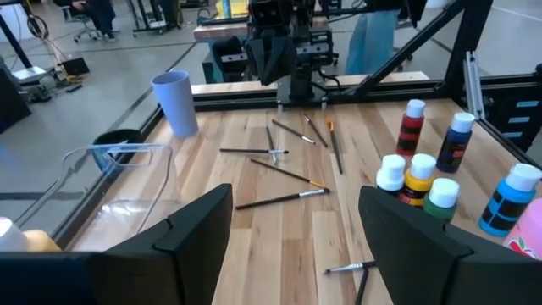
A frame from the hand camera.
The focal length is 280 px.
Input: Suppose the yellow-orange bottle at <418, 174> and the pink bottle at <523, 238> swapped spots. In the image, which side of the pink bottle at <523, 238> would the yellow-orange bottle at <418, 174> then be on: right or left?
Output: right
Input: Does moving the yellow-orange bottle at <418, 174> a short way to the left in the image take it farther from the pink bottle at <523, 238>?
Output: yes
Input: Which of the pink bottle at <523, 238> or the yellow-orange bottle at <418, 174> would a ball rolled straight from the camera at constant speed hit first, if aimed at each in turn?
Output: the pink bottle
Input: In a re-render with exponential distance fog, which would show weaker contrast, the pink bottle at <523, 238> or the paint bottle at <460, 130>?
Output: the paint bottle
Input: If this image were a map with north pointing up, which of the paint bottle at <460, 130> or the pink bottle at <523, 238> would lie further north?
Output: the paint bottle
